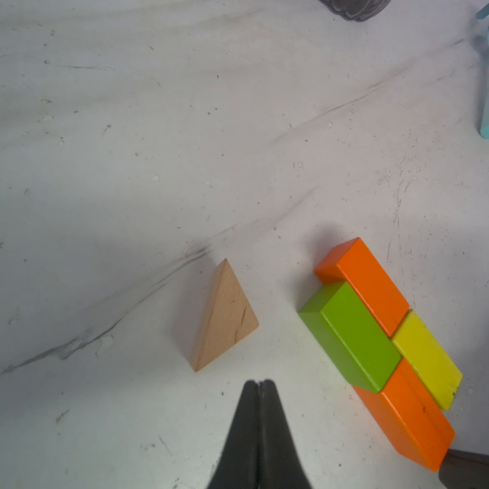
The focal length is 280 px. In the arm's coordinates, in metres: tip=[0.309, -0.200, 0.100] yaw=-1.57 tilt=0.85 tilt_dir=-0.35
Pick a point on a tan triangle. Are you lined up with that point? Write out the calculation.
Tan triangle: pixel (228, 321)
Going straight down, the gripper lands at: (213, 371)
Gap right in the image ≈ 0.000 m
Gap up in the image ≈ 0.026 m
Image right, in the arm's axes = (cos(yaw), sin(yaw)) = (cos(-1.57), sin(-1.57)) = (0.001, -1.000)
Image up, in the arm's axes = (-sin(yaw), cos(yaw)) = (1.000, 0.001)
Move = gap right × image right + gap up × image up = 0.000 × (0.001, -1.000) + 0.026 × (1.000, 0.001) = (0.026, 0.000) m
Goal = tip + move = (0.309, -0.200) + (0.026, 0.000) = (0.335, -0.200) m
Distance to move = √(0.026² + 0.000²) = 0.026 m
Lined up (within 0.02 m)? 0.026 ≥ 0.02, so no
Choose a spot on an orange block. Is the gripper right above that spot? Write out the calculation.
Orange block: pixel (408, 415)
Going straight down, the gripper lands at: (213, 371)
Gap right in the image ≈ 0.118 m
Gap up in the image ≈ -0.025 m
Image right, in the arm's axes = (cos(yaw), sin(yaw)) = (cos(-1.57), sin(-1.57)) = (0.001, -1.000)
Image up, in the arm's axes = (-sin(yaw), cos(yaw)) = (1.000, 0.001)
Move = gap right × image right + gap up × image up = 0.118 × (0.001, -1.000) + (-0.025) × (1.000, 0.001) = (-0.025, -0.118) m
Goal = tip + move = (0.309, -0.200) + (-0.025, -0.118) = (0.284, -0.318) m
Distance to move = √((-0.025)² + (-0.118)²) = 0.121 m
Lined up (within 0.02 m)? 0.121 ≥ 0.02, so no
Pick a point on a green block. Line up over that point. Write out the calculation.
Green block: pixel (337, 318)
Going straight down, the gripper lands at: (213, 371)
Gap right in the image ≈ 0.069 m
Gap up in the image ≈ 0.029 m
Image right, in the arm's axes = (cos(yaw), sin(yaw)) = (cos(-1.57), sin(-1.57)) = (0.001, -1.000)
Image up, in the arm's axes = (-sin(yaw), cos(yaw)) = (1.000, 0.001)
Move = gap right × image right + gap up × image up = 0.069 × (0.001, -1.000) + 0.029 × (1.000, 0.001) = (0.029, -0.069) m
Goal = tip + move = (0.309, -0.200) + (0.029, -0.069) = (0.338, -0.269) m
Distance to move = √(0.029² + (-0.069)²) = 0.075 m
Already lined up (within 0.02 m)? 0.075 ≥ 0.02, so no
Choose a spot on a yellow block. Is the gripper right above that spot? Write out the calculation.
Yellow block: pixel (440, 375)
Going straight down, the gripper lands at: (213, 371)
Gap right in the image ≈ 0.151 m
Gap up in the image ≈ -0.005 m
Image right, in the arm's axes = (cos(yaw), sin(yaw)) = (cos(-1.57), sin(-1.57)) = (0.001, -1.000)
Image up, in the arm's axes = (-sin(yaw), cos(yaw)) = (1.000, 0.001)
Move = gap right × image right + gap up × image up = 0.151 × (0.001, -1.000) + (-0.005) × (1.000, 0.001) = (-0.005, -0.151) m
Goal = tip + move = (0.309, -0.200) + (-0.005, -0.151) = (0.304, -0.351) m
Distance to move = √((-0.005)² + (-0.151)²) = 0.151 m
Lined up (within 0.02 m)? 0.151 ≥ 0.02, so no
